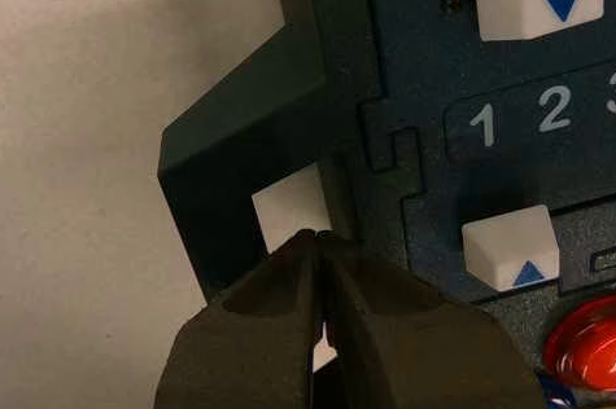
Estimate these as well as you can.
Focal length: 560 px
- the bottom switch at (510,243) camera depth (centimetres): 12
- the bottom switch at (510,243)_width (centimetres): 2
